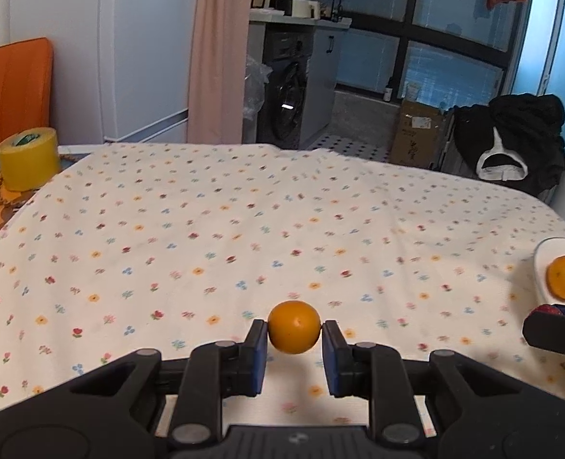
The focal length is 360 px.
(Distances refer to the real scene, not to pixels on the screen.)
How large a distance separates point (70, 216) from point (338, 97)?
264.5 centimetres

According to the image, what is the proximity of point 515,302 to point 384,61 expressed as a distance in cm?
266.8

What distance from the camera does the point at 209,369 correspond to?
0.290 feet

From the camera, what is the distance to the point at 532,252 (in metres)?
0.329

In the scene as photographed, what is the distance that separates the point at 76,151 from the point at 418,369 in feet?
1.613

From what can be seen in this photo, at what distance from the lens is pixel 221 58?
1088mm

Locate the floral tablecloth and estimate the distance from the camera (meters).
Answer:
(228, 235), 0.299 meters

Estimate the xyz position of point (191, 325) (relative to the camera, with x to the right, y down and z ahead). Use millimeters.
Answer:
(-57, 59, 215)

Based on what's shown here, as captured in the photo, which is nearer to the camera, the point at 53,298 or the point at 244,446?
the point at 244,446

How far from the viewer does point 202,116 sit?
1.133 m

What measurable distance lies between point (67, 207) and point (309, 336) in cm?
26.1

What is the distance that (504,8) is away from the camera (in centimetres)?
186.3

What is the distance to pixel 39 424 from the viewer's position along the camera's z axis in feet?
0.169

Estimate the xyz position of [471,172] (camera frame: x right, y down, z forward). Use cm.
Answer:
(64.0, -20.0, 109.0)

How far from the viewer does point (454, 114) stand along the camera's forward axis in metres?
1.142

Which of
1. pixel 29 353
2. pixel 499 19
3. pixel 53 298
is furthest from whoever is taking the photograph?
pixel 499 19

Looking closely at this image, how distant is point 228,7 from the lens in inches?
39.50

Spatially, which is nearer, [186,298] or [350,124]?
[186,298]
